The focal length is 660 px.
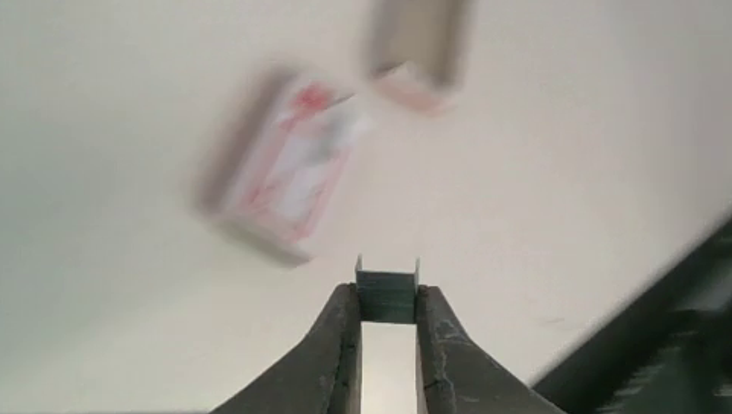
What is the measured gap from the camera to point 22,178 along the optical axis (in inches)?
8.41

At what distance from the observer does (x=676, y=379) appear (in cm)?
37.8

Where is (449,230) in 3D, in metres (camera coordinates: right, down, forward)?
(0.039, 0.011, 0.304)

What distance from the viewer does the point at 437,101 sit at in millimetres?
311

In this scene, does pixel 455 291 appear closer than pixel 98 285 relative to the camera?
No

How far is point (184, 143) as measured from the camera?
0.24 meters

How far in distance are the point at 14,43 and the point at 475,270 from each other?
20.7cm

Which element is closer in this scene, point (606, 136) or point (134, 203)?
point (134, 203)

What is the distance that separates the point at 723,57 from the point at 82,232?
44.5 cm

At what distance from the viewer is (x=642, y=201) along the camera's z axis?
1.275 feet

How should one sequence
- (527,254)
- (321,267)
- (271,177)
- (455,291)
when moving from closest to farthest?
(271,177) → (321,267) → (455,291) → (527,254)

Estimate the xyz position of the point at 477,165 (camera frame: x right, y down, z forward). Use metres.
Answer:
(0.054, -0.020, 0.319)

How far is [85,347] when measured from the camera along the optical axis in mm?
216

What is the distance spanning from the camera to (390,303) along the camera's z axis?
137 millimetres

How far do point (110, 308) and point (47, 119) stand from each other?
0.07 meters

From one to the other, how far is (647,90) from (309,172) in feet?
0.86

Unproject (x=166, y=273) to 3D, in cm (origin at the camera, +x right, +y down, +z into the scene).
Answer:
(-7.0, 2.3, 23.3)

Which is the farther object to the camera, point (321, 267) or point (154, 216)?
point (321, 267)

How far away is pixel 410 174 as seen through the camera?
0.30 metres

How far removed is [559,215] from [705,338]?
0.482 ft

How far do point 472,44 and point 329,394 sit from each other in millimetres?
273

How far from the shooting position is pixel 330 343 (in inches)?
4.17

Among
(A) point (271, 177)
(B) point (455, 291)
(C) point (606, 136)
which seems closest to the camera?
(A) point (271, 177)
